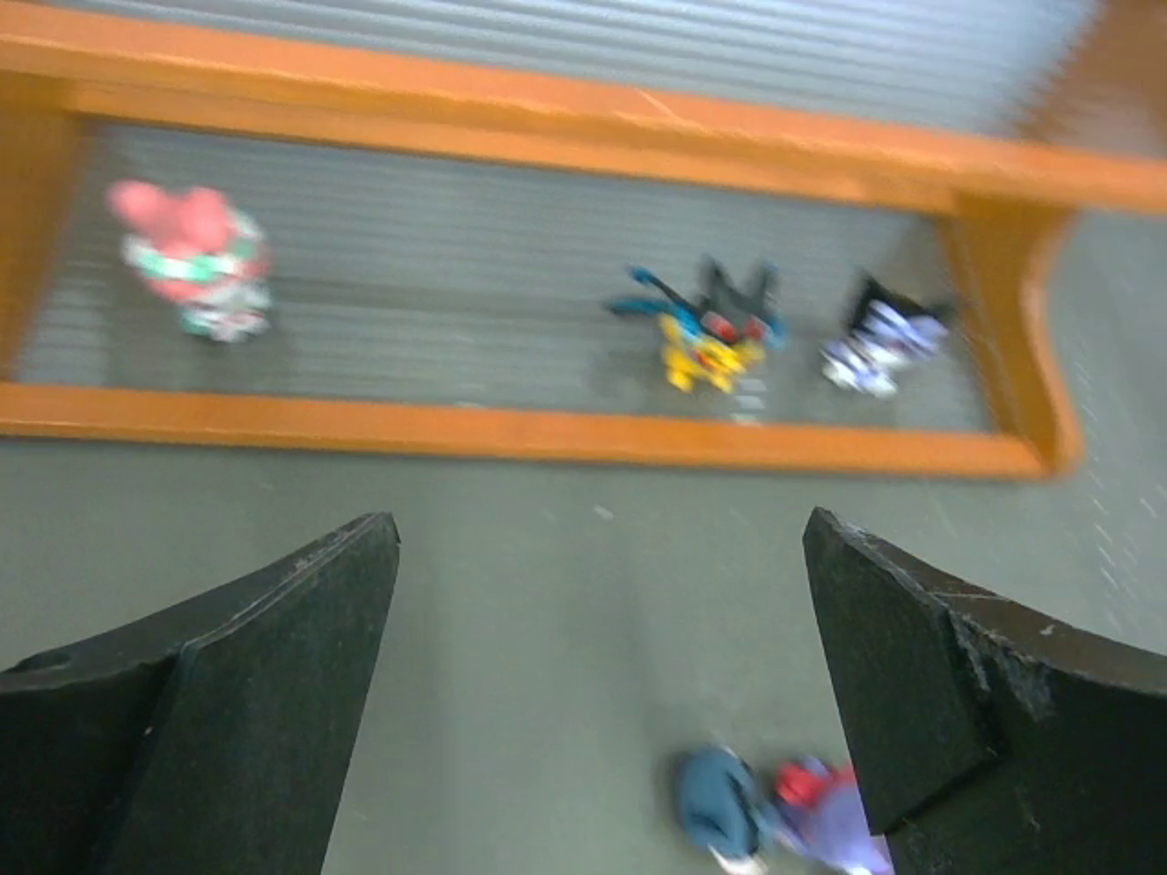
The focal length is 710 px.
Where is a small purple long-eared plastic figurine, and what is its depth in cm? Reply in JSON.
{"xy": [821, 806], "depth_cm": 25.0}
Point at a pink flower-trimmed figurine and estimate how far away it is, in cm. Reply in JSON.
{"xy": [196, 250], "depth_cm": 25.7}
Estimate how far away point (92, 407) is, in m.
0.275
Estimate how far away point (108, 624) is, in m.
0.262
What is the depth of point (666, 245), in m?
0.386
